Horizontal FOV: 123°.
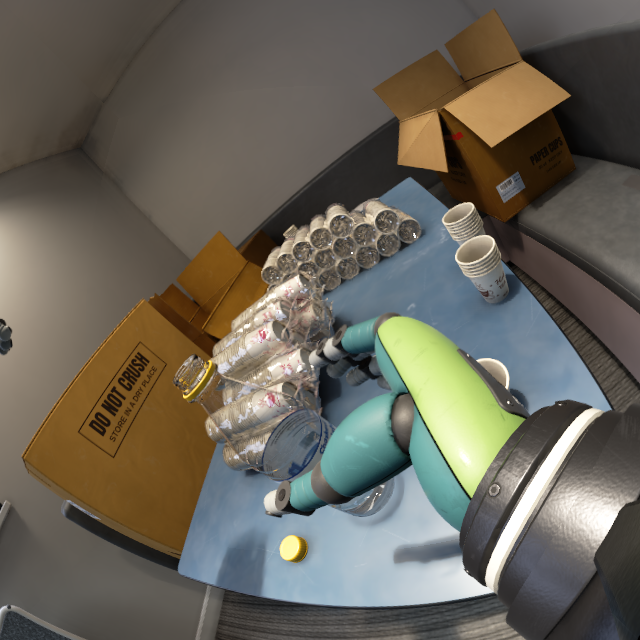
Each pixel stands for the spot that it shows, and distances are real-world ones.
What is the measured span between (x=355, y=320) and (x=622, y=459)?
49.1cm

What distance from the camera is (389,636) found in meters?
0.533

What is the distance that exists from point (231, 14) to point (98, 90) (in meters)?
1.075

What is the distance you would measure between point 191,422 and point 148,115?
6.944ft

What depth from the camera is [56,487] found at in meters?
0.380

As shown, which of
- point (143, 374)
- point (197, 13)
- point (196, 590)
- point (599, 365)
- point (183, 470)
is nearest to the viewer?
point (183, 470)

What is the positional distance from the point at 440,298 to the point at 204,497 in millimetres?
515

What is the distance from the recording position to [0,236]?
36.18 inches

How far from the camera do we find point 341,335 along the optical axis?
18.1 cm

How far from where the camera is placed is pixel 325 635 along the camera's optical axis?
63.4 centimetres

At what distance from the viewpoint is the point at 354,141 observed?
5.294 ft

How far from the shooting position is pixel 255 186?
183.9cm

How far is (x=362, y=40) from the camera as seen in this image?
3.957 feet

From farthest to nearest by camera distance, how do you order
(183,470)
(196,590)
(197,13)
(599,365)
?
(197,13) → (196,590) → (599,365) → (183,470)

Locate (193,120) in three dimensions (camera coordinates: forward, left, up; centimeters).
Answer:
(156.6, 85.1, 134.3)

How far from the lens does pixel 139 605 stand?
0.697 meters

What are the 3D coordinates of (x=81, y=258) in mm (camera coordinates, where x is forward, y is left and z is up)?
(1382, 1454, 375)

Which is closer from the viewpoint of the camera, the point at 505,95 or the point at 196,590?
the point at 505,95

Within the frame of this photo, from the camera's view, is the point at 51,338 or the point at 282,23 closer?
the point at 51,338

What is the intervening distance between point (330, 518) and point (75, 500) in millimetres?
584

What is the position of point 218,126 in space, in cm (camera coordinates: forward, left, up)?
(159.5, 66.8, 127.3)

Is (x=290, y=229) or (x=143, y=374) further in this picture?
(x=290, y=229)

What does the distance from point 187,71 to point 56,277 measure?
1.538 m
